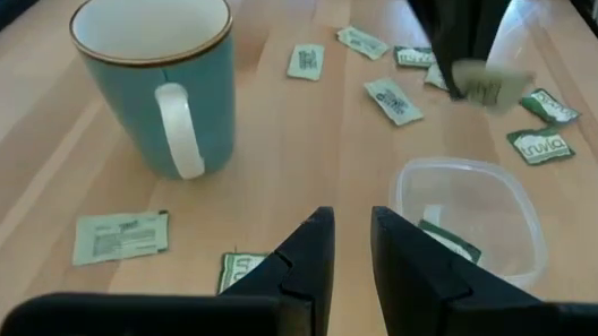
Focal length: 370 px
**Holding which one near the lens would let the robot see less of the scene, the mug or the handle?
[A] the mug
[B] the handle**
[A] the mug

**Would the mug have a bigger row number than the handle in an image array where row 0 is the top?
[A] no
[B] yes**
[A] no

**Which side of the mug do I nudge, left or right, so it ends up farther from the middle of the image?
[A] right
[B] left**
[A] right

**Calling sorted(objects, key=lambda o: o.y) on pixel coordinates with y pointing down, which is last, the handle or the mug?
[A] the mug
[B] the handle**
[B] the handle

